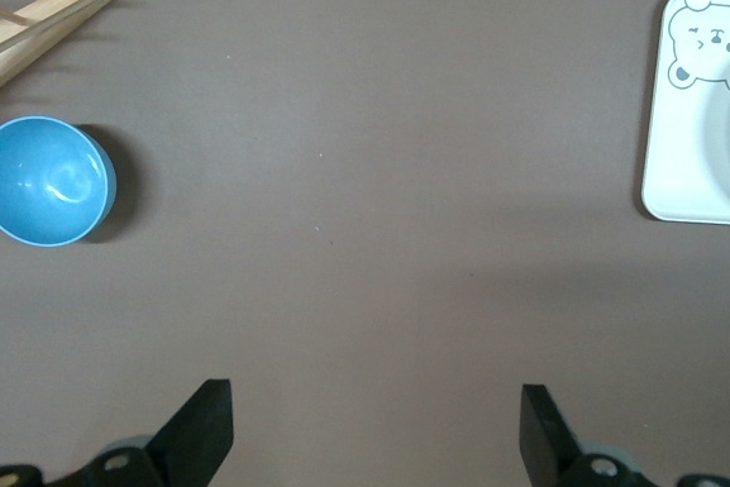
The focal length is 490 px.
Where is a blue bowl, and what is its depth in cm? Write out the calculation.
Pixel: (52, 181)
Opposite edges: (58, 119), (58, 246)
Size in the image = 246 − 119 = 127 px
Physical size ≈ 13.4 cm
Depth = focal length × physical size ÷ size in the image = 490 × 13.4 ÷ 127 = 51.7 cm
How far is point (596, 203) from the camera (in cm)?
58.3
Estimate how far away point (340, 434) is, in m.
0.604
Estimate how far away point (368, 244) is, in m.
0.577
